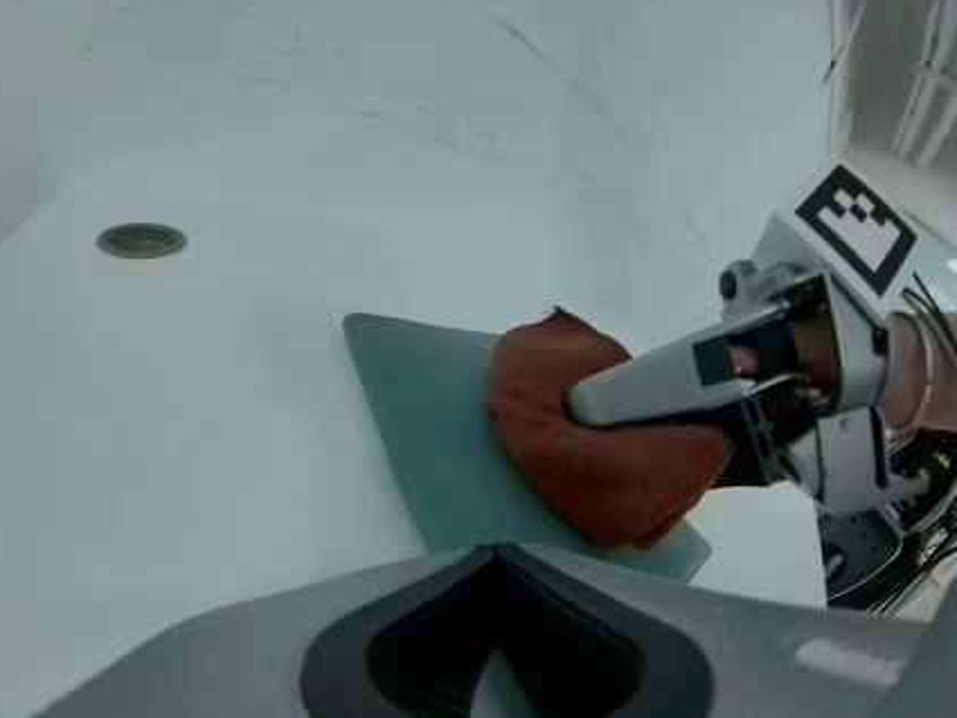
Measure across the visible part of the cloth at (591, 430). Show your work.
True size ~ 12.6 cm
Endpoints: (496, 350), (687, 512)
Size in pixels = sqrt((687 - 496)**2 + (512 - 350)**2) = 250 px
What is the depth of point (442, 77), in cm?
30.2
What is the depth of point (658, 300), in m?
1.032
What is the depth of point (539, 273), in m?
0.618
